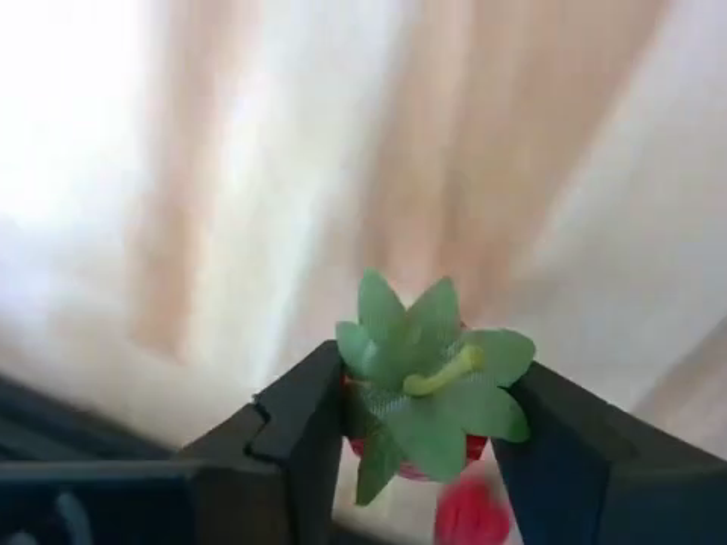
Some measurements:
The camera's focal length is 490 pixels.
The photo places the strawberry at (412, 397) at a depth of nine centimetres.
The photo places pixel (668, 94) at a depth of eight centimetres.
The photo places pixel (438, 97) at a depth of nine centimetres.
The photo places pixel (91, 246) at a depth of thirteen centimetres.
The photo places pixel (217, 218) at a depth of twelve centimetres.
